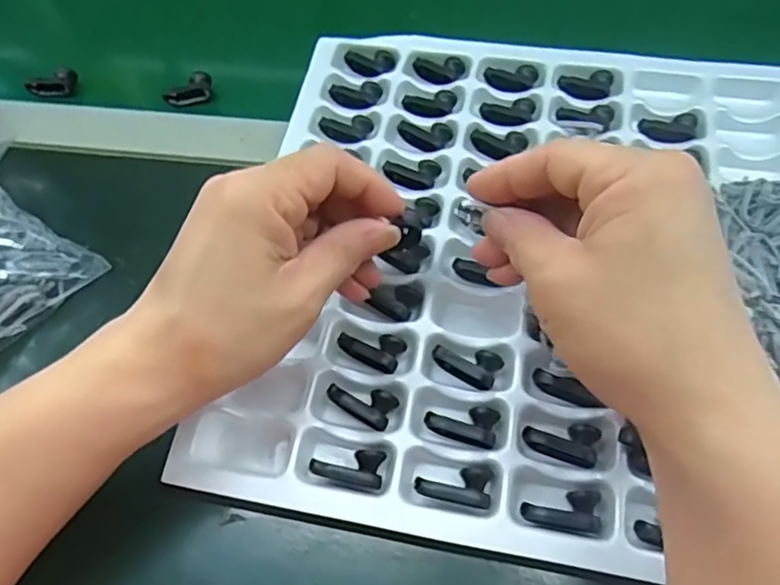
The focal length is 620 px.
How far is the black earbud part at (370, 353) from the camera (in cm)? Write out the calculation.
Edges: (339, 334), (398, 363)
Real size ≈ 3.5 cm
Apparent size = √((398 - 339)² + (363 - 334)²) = 66 px
Depth = focal length × real size / apparent size = 620 × 3.5 / 66 = 32.9 cm
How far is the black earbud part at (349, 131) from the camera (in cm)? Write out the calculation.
Edges: (319, 129), (374, 126)
Real size ≈ 3.7 cm
Apparent size = √((374 - 319)² + (129 - 126)²) = 55 px
Depth = focal length × real size / apparent size = 620 × 3.7 / 55 = 41.7 cm
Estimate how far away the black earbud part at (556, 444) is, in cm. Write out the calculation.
Edges: (522, 432), (596, 454)
Real size ≈ 3.8 cm
Apparent size = √((596 - 522)² + (454 - 432)²) = 77 px
Depth = focal length × real size / apparent size = 620 × 3.8 / 77 = 30.6 cm
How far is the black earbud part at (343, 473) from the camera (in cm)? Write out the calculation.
Edges: (309, 467), (381, 477)
Real size ≈ 3.6 cm
Apparent size = √((381 - 309)² + (477 - 467)²) = 73 px
Depth = focal length × real size / apparent size = 620 × 3.6 / 73 = 30.6 cm
